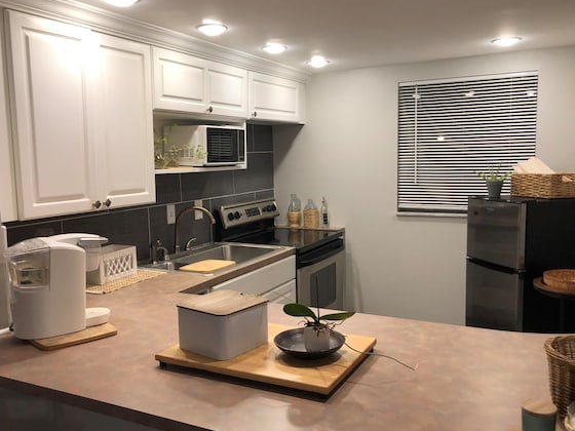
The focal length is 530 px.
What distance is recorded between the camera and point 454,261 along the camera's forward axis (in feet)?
13.5

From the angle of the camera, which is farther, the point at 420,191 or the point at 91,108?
the point at 420,191

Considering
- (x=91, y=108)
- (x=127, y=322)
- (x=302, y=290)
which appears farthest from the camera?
(x=302, y=290)

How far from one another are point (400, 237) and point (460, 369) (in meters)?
2.82

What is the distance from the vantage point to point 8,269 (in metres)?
1.88

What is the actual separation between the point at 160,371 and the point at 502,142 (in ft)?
10.5

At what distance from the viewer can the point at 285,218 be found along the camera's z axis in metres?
4.73

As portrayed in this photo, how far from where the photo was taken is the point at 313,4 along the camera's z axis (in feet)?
7.88

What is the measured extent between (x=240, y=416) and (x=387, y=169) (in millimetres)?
3245

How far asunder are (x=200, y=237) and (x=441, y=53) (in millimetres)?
2122

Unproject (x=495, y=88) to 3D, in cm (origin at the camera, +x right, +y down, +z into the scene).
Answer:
(149, -91, 385)

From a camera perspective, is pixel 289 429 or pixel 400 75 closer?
pixel 289 429

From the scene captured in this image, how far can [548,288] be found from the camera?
3018 millimetres

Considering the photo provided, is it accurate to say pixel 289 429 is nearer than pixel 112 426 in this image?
Yes

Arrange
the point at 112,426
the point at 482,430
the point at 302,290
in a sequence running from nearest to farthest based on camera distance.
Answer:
the point at 482,430 → the point at 112,426 → the point at 302,290

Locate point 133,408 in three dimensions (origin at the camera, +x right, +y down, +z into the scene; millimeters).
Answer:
(-376, 474, 1304)

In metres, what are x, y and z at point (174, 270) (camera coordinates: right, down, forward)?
(-0.64, 0.31, 3.00)

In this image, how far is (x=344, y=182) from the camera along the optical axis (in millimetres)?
4434

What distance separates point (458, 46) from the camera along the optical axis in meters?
3.50

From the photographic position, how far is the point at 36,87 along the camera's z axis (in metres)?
2.17

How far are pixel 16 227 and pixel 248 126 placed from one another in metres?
2.29

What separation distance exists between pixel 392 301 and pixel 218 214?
1.59 metres

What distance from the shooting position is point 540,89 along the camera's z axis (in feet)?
12.1
